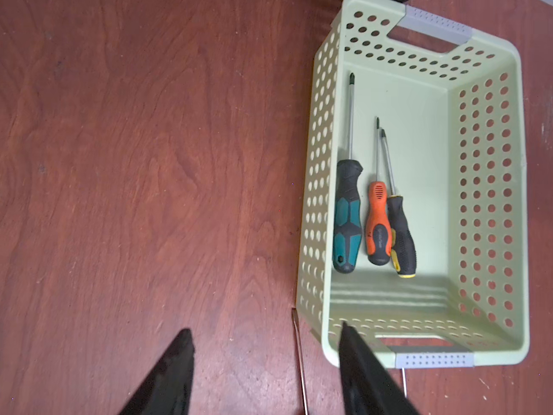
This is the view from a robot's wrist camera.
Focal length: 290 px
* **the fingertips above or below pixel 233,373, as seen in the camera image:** above
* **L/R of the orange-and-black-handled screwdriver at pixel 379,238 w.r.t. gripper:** right
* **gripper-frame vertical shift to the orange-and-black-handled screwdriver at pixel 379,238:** down 11.0 centimeters
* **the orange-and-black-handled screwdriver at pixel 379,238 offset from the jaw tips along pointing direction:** 17.7 centimeters
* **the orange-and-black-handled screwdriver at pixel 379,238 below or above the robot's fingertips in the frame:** above
